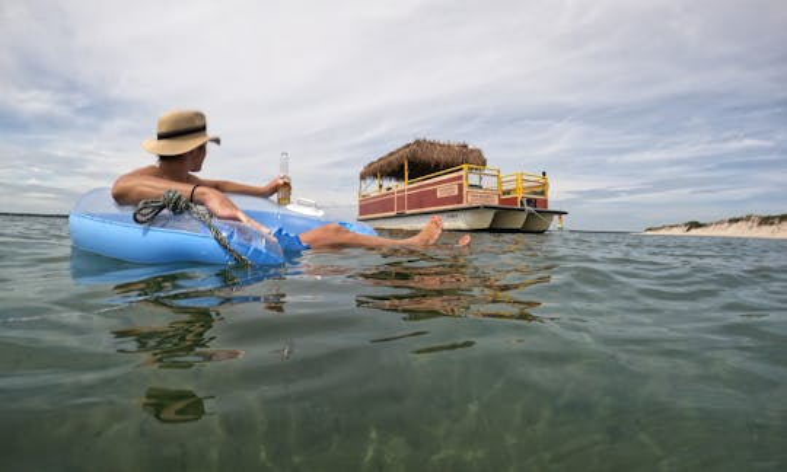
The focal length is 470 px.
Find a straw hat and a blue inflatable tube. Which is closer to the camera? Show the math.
Straw hat: at (179, 133), depth ≈ 181.0 cm
Blue inflatable tube: at (185, 232), depth ≈ 163.7 cm
Compare the depths: 163.7 < 181.0
Closer: blue inflatable tube
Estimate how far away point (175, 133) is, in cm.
180.2
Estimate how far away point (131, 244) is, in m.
1.705
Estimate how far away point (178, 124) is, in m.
1.797
